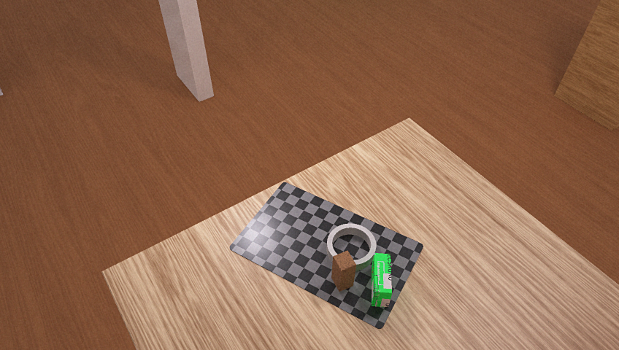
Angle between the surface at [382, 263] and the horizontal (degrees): 0
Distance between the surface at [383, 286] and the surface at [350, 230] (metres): 0.161
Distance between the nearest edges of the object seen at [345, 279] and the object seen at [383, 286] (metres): 0.034
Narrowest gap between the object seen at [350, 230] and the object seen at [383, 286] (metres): 0.007
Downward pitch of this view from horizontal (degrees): 48
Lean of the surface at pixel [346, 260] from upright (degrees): 90
